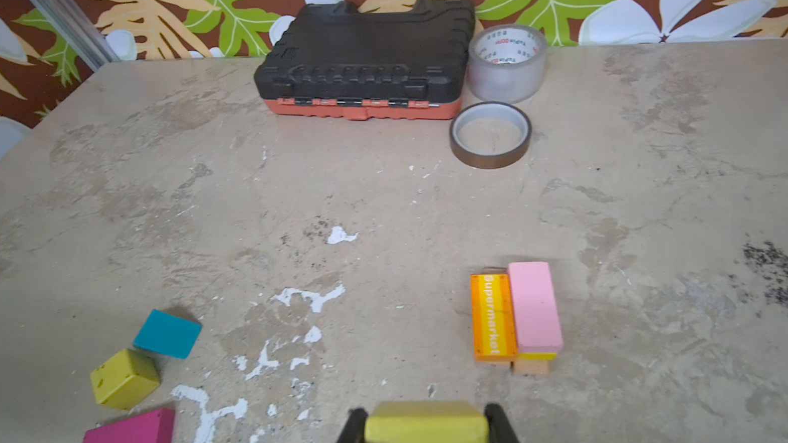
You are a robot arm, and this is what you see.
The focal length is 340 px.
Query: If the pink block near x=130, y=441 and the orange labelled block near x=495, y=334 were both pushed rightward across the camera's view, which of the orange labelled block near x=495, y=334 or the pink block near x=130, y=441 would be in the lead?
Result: the orange labelled block
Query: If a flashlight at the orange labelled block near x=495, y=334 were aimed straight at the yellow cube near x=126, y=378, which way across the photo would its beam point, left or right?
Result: left
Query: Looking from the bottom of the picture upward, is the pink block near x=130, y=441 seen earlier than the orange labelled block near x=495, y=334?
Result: yes
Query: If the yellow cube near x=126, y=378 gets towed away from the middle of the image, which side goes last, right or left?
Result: right
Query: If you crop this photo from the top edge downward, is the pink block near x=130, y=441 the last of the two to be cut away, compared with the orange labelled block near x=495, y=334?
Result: yes
